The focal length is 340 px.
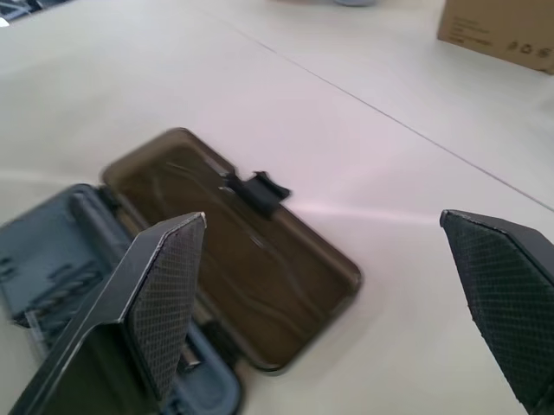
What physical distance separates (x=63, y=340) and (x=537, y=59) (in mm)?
429

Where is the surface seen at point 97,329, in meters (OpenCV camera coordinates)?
(-0.029, 0.020, 0.055)

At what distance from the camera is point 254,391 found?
0.174 m

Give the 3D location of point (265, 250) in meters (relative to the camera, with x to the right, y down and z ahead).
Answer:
(-0.005, 0.028, 0.220)

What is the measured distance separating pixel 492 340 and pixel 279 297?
13.1 centimetres

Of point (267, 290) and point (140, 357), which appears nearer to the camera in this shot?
point (140, 357)

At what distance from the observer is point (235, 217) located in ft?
0.790

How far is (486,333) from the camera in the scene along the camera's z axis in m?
0.079

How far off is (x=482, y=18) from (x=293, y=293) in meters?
0.332

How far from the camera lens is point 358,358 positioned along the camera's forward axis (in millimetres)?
177

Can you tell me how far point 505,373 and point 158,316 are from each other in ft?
0.243

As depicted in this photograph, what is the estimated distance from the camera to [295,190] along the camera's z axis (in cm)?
26.0

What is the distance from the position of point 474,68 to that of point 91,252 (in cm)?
40.3

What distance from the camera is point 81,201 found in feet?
0.827

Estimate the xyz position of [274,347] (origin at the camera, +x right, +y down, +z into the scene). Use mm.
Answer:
(1, 74, 180)

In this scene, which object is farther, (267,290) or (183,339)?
(267,290)

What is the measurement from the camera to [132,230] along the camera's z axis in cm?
24.1

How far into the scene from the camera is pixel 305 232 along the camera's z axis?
0.228 metres

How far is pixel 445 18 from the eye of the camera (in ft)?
1.160

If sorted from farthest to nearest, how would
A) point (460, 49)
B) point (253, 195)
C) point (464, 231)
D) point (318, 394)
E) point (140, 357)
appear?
point (460, 49) > point (253, 195) > point (318, 394) > point (464, 231) > point (140, 357)

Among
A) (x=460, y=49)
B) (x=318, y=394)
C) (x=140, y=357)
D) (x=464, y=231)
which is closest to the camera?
(x=140, y=357)

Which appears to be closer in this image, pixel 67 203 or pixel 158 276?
pixel 158 276

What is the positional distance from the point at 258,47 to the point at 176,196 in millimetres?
254
